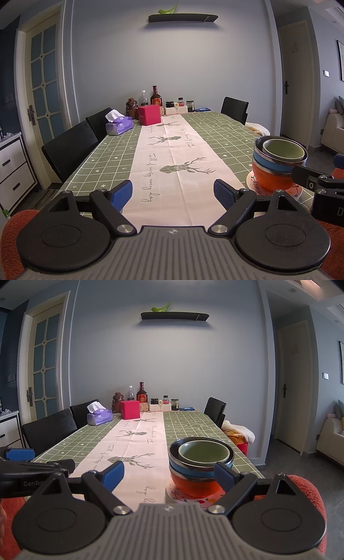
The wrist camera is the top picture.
| the pink deer runner at <174, 155> depth (from camera) | 59cm |
| the red box at <149, 115> depth (from camera) | 104cm |
| the surface at <303, 129> depth (from camera) | 207cm |
| the tissue box at <119, 126> depth (from camera) | 90cm |
| the plate at <254, 185> depth (from camera) | 33cm |
